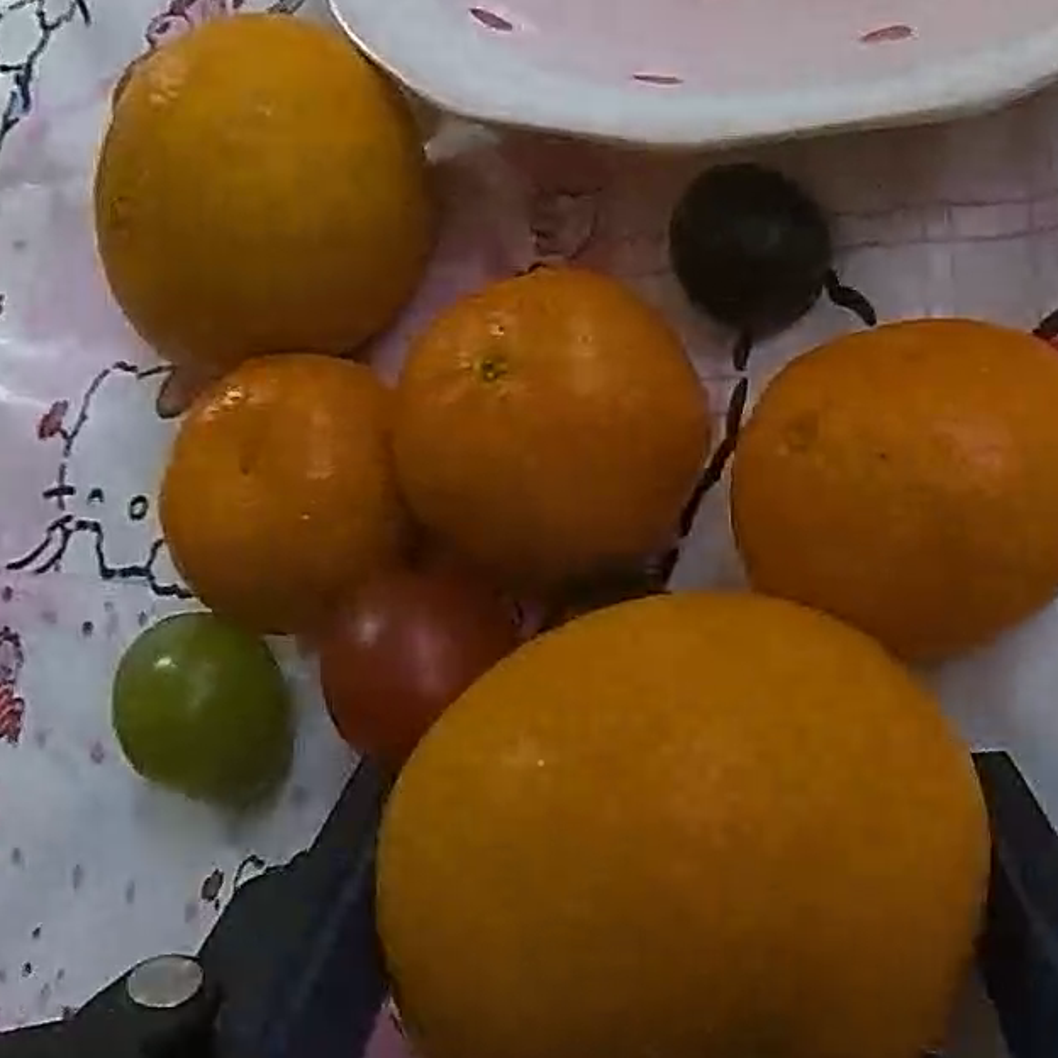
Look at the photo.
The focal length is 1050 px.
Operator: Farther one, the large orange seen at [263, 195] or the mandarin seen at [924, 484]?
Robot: The large orange
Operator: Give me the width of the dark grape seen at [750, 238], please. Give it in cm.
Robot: 2.7 cm
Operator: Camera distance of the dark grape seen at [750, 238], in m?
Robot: 0.147 m
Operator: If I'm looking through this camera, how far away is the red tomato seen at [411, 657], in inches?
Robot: 5.2 in
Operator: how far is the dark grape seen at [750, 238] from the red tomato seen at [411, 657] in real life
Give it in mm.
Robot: 75 mm
